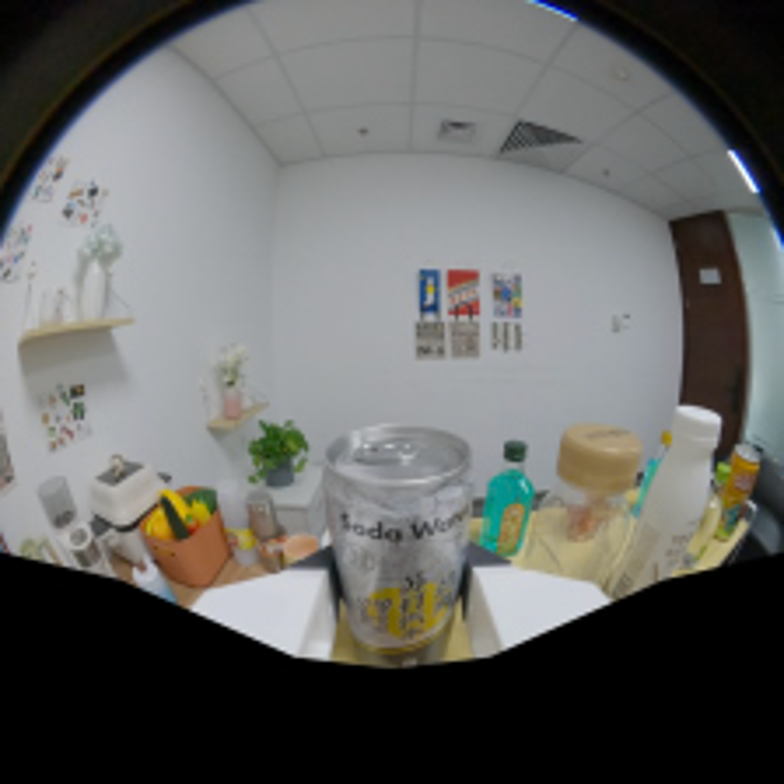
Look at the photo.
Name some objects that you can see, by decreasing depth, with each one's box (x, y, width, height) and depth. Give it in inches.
green potted plant: [248, 420, 60, 66], 49.7 in
pink flower vase: [224, 388, 18, 32], 47.5 in
yellow banana: [161, 490, 31, 32], 19.8 in
orange basket: [140, 508, 91, 80], 17.9 in
green glass bottle: [480, 441, 56, 115], 8.2 in
glass jar: [522, 424, 122, 164], 3.9 in

